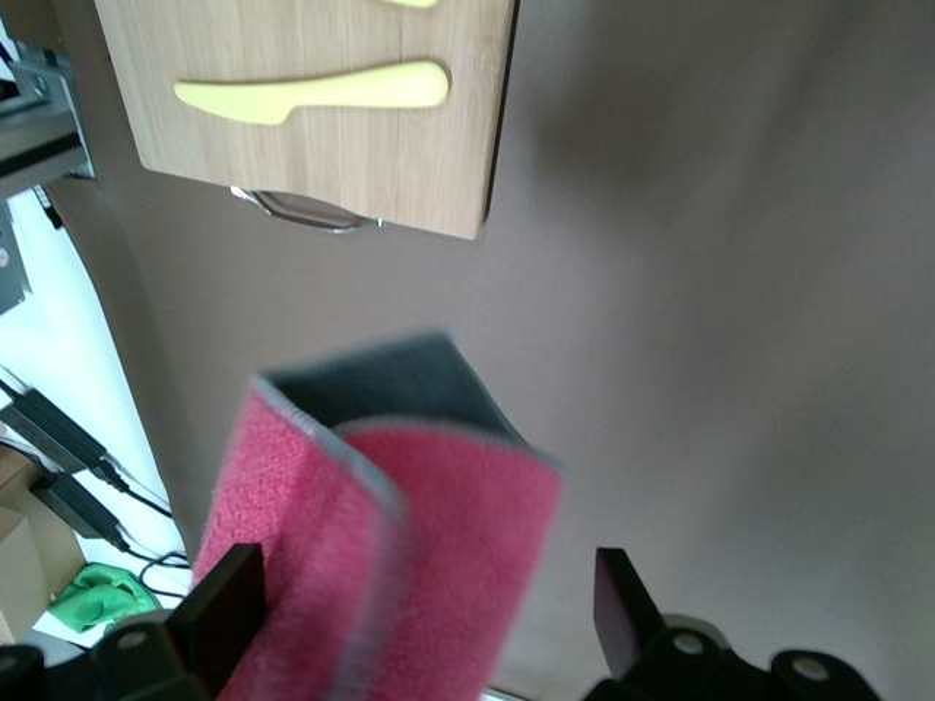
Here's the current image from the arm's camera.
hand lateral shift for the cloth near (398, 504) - 0.8 cm to the left
